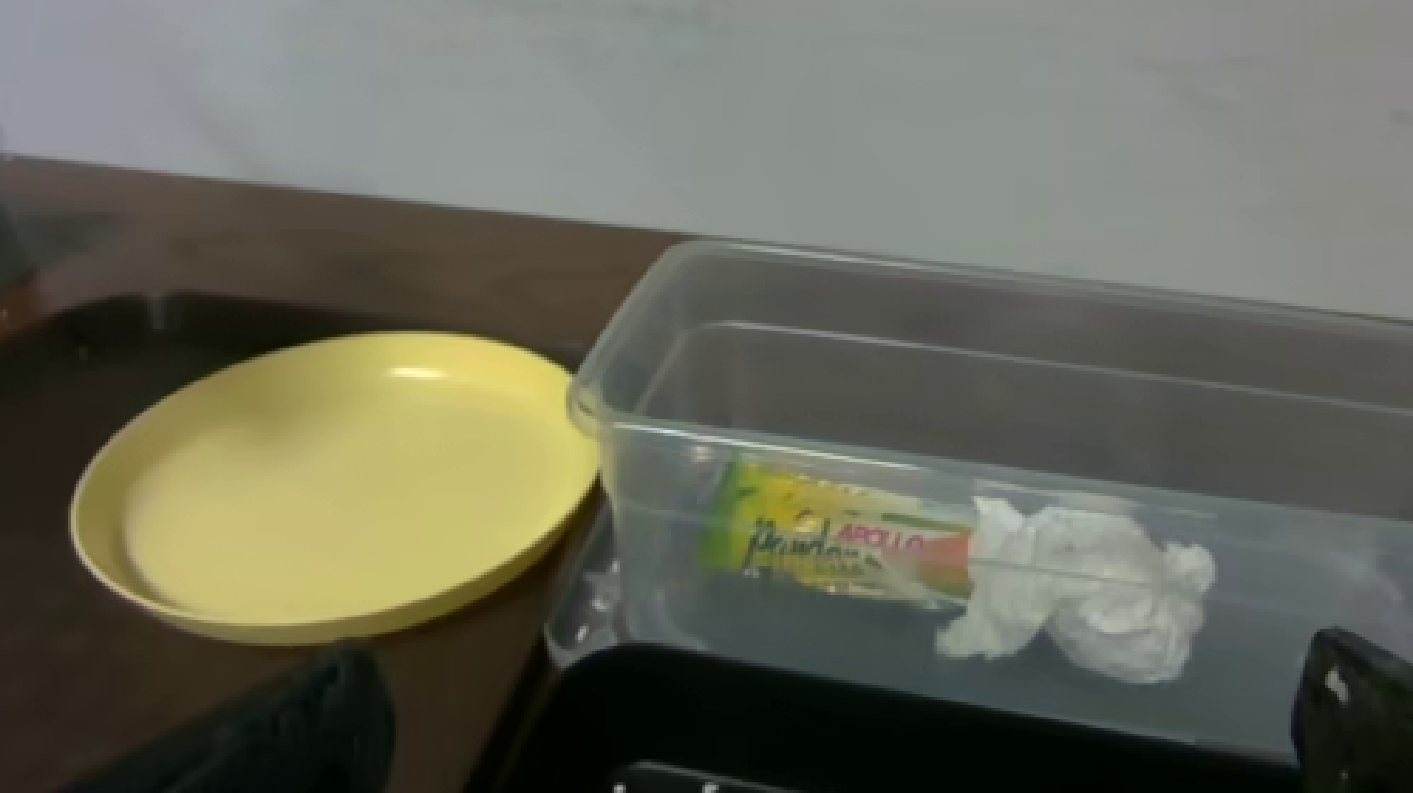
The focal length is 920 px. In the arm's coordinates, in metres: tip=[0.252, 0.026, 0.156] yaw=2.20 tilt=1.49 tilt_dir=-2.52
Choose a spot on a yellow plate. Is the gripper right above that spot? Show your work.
Yellow plate: pixel (352, 480)
Where the gripper would land: below the image
Gap right in the image: about -0.183 m
Gap up in the image: about 0.233 m
Image right, in the arm's axes = (cos(yaw), sin(yaw)) = (cos(2.20), sin(2.20)) = (-0.589, 0.808)
Image up, in the arm's axes = (-sin(yaw), cos(yaw)) = (-0.808, -0.589)
Move = gap right * image right + gap up * image up = -0.183 * (-0.589, 0.808) + 0.233 * (-0.808, -0.589) = (-0.080, -0.285) m
Goal = tip + move = (0.252, 0.026) + (-0.080, -0.285) = (0.172, -0.259) m
Distance to move = sqrt((-0.080)^2 + (-0.285)^2) = 0.296 m
Lined up (within 0.02 m)? 0.296 >= 0.02, so no
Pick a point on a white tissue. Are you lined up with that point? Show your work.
White tissue: pixel (1074, 573)
Where the gripper would land: below the image
Gap right in the image: about 0.074 m
Gap up in the image: about 0.134 m
Image right, in the arm's axes = (cos(yaw), sin(yaw)) = (cos(2.20), sin(2.20)) = (-0.589, 0.808)
Image up, in the arm's axes = (-sin(yaw), cos(yaw)) = (-0.808, -0.589)
Move = gap right * image right + gap up * image up = 0.074 * (-0.589, 0.808) + 0.134 * (-0.808, -0.589) = (-0.152, -0.019) m
Goal = tip + move = (0.252, 0.026) + (-0.152, -0.019) = (0.100, 0.007) m
Distance to move = sqrt((-0.152)^2 + (-0.019)^2) = 0.153 m
Lined up (within 0.02 m)? 0.153 >= 0.02, so no
